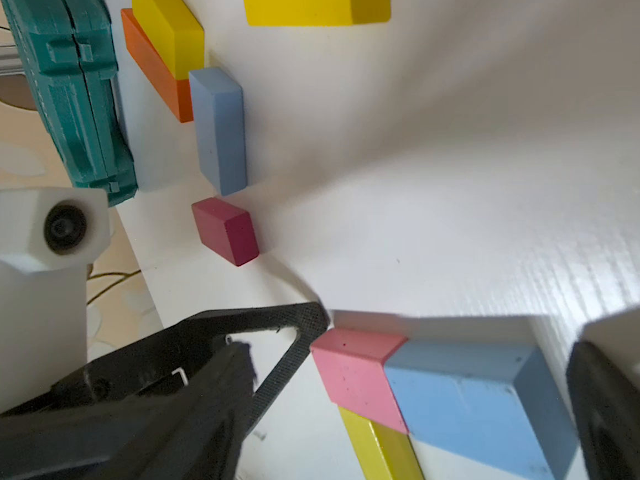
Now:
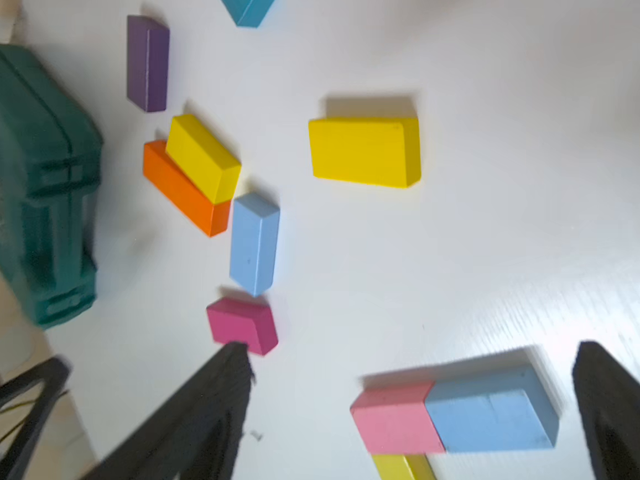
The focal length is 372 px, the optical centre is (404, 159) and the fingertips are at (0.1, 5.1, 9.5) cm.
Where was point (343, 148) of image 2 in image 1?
out of view
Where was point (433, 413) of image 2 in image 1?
[393, 382]
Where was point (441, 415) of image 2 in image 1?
[403, 387]
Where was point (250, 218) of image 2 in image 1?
[204, 96]
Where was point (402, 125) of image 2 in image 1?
out of view
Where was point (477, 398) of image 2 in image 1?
[446, 378]
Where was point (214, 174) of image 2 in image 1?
[169, 39]
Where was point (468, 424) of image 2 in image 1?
[438, 411]
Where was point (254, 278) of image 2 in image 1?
[217, 174]
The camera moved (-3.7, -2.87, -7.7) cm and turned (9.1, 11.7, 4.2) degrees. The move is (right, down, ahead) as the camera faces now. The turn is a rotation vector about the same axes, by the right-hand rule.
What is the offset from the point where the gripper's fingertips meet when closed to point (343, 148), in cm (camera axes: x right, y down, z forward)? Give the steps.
Same point in image 1: out of view, so can't triangulate
Depth ~ 19.0 cm
Right of the camera = (x - centre x) * depth / focal length = (343 - 404) * 19.0 / 372 = -3.1 cm
Down from the camera = (y - centre y) * depth / focal length = (148 - 159) * 19.0 / 372 = -0.6 cm
Offset = (right, down, depth) - fingertips = (-3.1, -0.6, 19.0) - (0.1, 5.1, 9.5) = (-3.2, -5.7, 9.5) cm
If I closed now, would that point be between the fingertips? no
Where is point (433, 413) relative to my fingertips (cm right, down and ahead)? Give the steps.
Same point in image 1: (393, 382)
Lens distortion: small
Without the rotation = (393, 382) rotated by (-9.1, -11.7, -4.2) degrees = (331, 482)
Disparity in x = 331 - 433 = -102 px
Pixels from centre = 331 - 404 = -73 px
Depth = (focal length * move right - pixels from centre * move ahead) / disparity = (372 * (-3.7) - (-73) * (-7.7)) / (-102) = (-1376.4 - 562.1) / (-102) = -1938.5 / (-102) = 19.0 cm
Right of the camera ~ 1.4 cm
Down from the camera ~ 12.1 cm
Offset = (right, down, depth) - fingertips = (1.4, 12.1, 19.0) - (0.1, 5.1, 9.5) = (1.3, 7.0, 9.5) cm
If I closed now, would that point be between the fingertips? no
